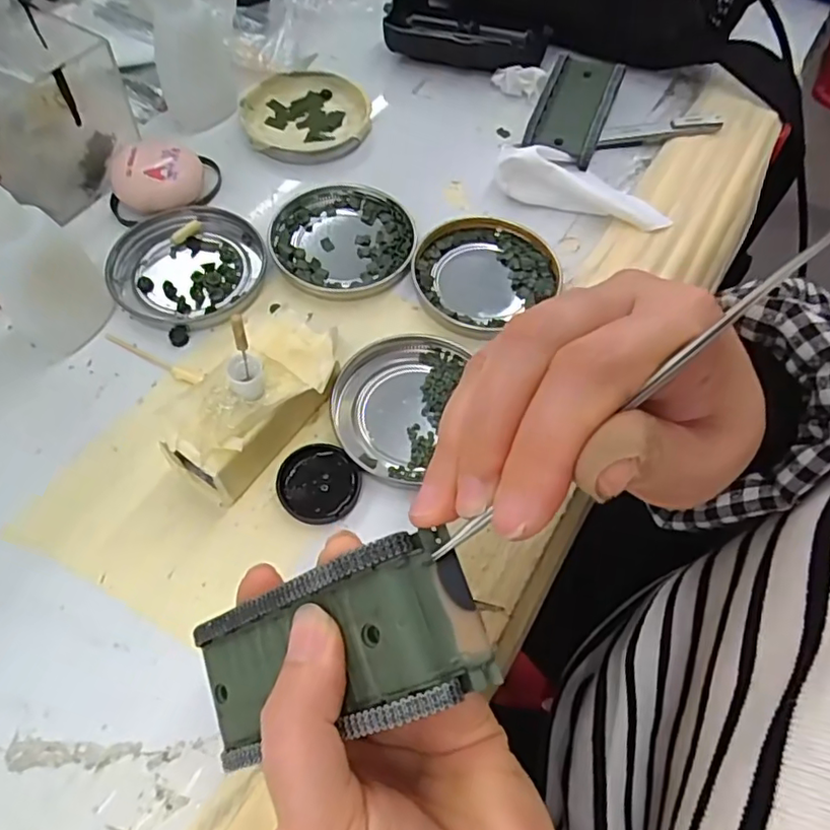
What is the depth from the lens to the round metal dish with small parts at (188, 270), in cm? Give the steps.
Opposite edges: (104, 267), (266, 267)
True span across the line of sight ~ 8.6 cm
Span in pixels = 266 - 104 = 162 px
Focal length ~ 610 px
Distance from the camera = focal length * true span / span in pixels = 610 * 8.6 / 162 = 32.4 cm
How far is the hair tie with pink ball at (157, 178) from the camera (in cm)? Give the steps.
Opposite edges: (110, 182), (221, 182)
True span across the line of sight ~ 6.2 cm
Span in pixels = 221 - 110 = 111 px
Distance from the camera = focal length * true span / span in pixels = 610 * 6.2 / 111 = 34.1 cm
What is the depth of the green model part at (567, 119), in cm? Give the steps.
Opposite edges: (620, 64), (579, 168)
True span across the line of sight ~ 7.2 cm
Span in pixels = sqrt((620 - 579)**2 + (168 - 64)**2) = 112 px
Distance from the camera = focal length * true span / span in pixels = 610 * 7.2 / 112 = 39.2 cm
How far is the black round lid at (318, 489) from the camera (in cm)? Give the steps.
Opposite edges: (275, 484), (361, 484)
True span across the line of sight ~ 3.8 cm
Span in pixels = 361 - 275 = 86 px
Distance from the camera = focal length * true span / span in pixels = 610 * 3.8 / 86 = 27.0 cm
